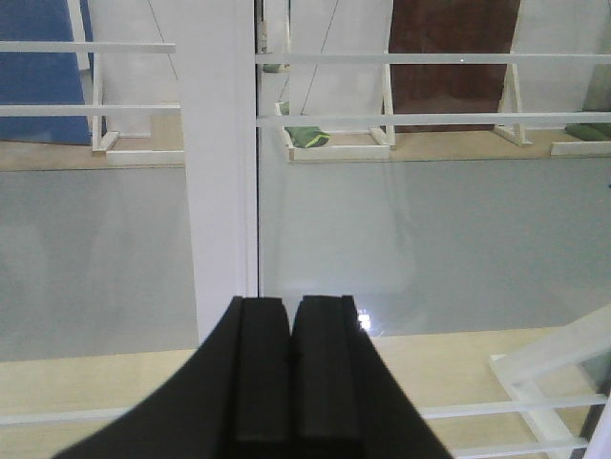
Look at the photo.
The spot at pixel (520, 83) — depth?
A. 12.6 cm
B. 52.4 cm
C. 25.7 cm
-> B.
